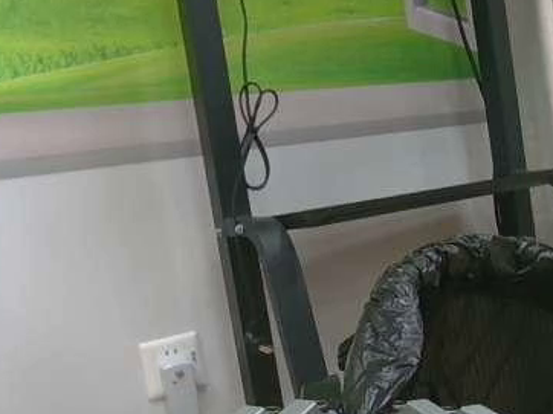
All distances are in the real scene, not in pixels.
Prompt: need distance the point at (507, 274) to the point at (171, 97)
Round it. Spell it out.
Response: seventy-three centimetres

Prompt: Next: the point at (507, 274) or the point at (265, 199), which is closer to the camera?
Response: the point at (507, 274)

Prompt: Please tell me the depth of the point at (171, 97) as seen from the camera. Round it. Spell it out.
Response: ninety-two centimetres

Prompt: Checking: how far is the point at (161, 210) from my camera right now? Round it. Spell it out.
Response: ninety centimetres

